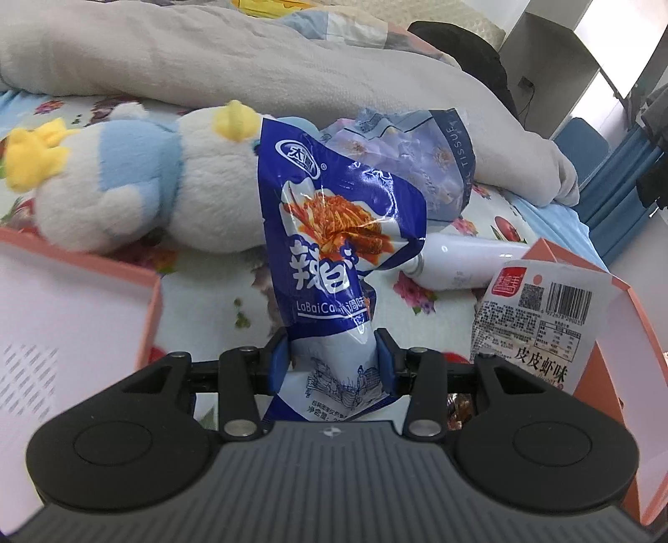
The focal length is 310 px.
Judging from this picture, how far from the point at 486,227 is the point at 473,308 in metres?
0.192

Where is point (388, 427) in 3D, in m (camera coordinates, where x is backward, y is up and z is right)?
(-0.060, -0.036, 0.012)

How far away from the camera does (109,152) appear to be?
15.3cm

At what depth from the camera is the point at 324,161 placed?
0.158 meters

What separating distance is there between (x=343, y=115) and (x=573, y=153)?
1742 millimetres

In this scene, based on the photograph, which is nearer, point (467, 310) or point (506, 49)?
point (467, 310)

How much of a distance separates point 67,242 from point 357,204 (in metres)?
0.186

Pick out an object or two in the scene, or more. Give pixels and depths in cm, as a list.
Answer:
- beige duvet [208, 62]: 33.4 cm
- blue tissue pack [418, 167]: 29.5 cm
- white spray bottle [463, 264]: 29.3 cm

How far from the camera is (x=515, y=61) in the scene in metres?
1.475

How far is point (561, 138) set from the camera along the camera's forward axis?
1.415 m

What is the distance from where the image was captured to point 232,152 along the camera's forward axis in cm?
19.1

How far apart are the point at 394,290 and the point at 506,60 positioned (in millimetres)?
2081

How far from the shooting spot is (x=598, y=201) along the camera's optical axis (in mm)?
1713

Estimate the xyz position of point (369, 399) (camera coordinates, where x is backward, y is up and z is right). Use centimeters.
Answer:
(-13.2, -6.3, 1.7)

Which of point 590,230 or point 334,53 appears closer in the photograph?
point 334,53

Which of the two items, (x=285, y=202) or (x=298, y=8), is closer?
(x=285, y=202)

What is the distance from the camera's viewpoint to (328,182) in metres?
0.156

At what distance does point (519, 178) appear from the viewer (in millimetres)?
584
